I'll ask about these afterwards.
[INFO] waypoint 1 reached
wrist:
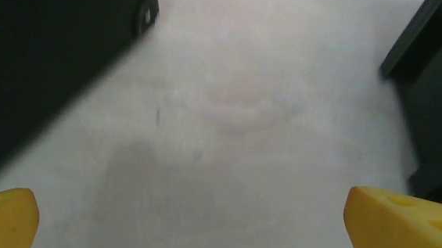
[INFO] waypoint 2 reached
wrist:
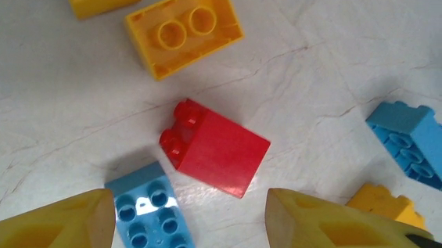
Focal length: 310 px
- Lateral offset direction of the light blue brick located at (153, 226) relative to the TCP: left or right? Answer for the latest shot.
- left
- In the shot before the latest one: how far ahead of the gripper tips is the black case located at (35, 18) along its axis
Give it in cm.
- 9 cm
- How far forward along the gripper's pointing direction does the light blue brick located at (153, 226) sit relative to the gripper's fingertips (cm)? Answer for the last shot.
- 4 cm
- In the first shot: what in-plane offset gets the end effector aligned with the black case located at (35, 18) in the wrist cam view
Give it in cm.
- left by 8 cm, up by 4 cm
